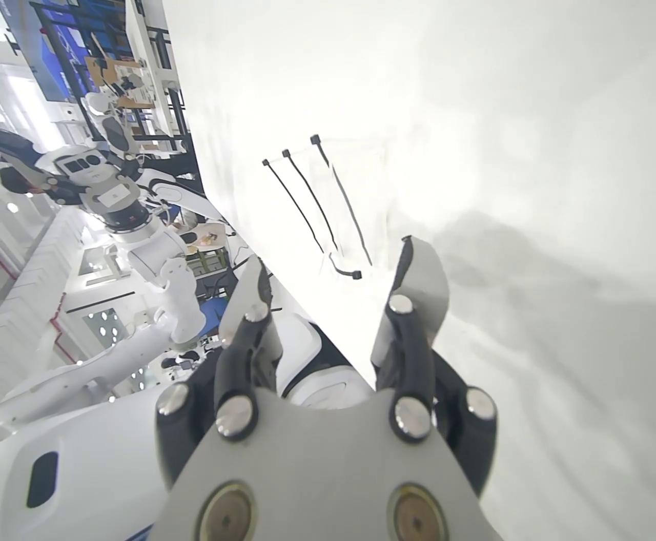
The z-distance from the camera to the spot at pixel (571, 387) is 0.095 m.
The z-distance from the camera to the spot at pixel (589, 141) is 0.075 m.
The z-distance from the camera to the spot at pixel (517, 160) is 0.091 m.
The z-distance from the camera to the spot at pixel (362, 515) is 0.045 m.
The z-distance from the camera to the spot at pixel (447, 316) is 0.135 m.
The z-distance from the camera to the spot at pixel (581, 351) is 0.090 m.
